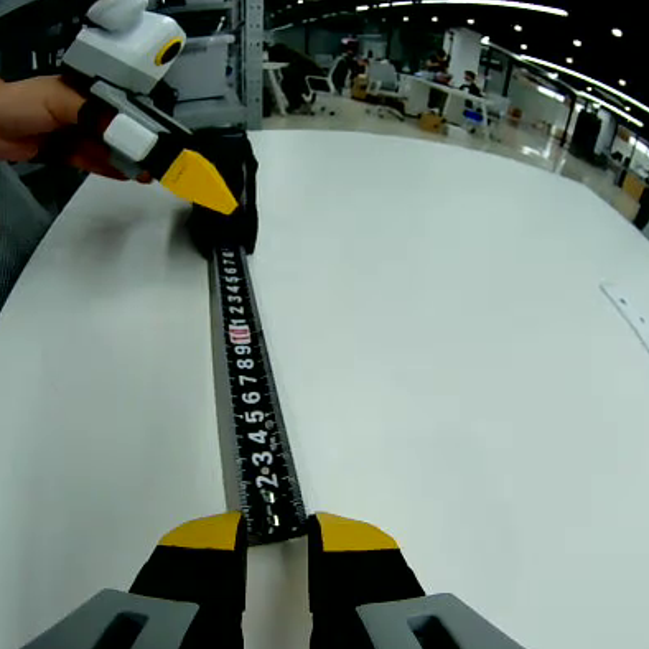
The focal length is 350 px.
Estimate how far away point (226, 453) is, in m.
0.146
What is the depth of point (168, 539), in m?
0.081
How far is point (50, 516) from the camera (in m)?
0.120
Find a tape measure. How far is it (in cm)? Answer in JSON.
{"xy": [251, 424], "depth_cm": 14.3}
